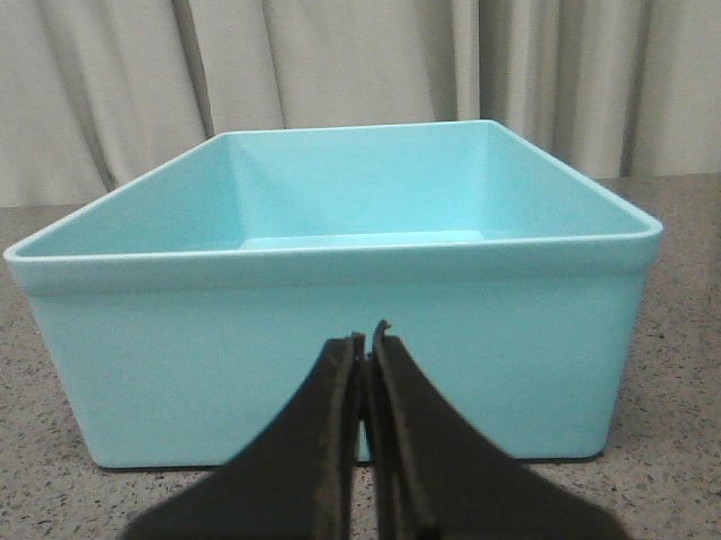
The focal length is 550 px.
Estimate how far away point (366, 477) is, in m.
0.236
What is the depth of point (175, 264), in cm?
19.4
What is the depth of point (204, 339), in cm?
20.7
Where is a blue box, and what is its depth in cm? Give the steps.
Position in the image: (188, 295)
Edges: (29, 299), (641, 286)
Size in the image = √((641 − 29)² + (299 − 286)²) = 612 px
Real size ≈ 22.0 cm
Distance = focal length × real size ÷ size in the image = 550 × 22.0 ÷ 612 = 19.8 cm
